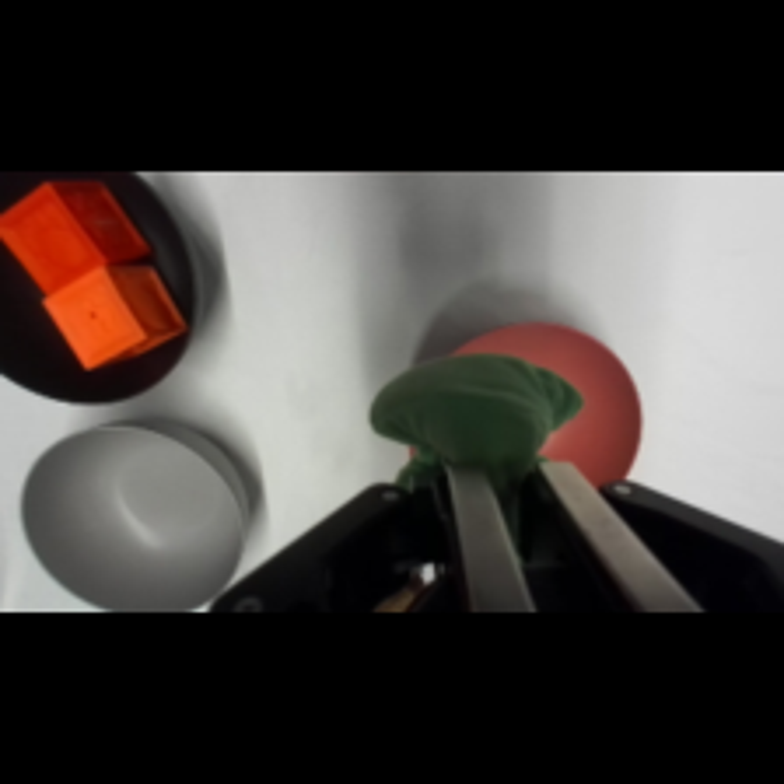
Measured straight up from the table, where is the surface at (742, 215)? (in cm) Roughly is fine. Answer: 0
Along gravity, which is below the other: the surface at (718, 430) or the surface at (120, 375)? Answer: surface at (718, 430)
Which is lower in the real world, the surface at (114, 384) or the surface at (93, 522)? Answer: surface at (93, 522)
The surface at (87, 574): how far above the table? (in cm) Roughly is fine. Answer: 4
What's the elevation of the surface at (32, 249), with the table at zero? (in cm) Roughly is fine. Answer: 6
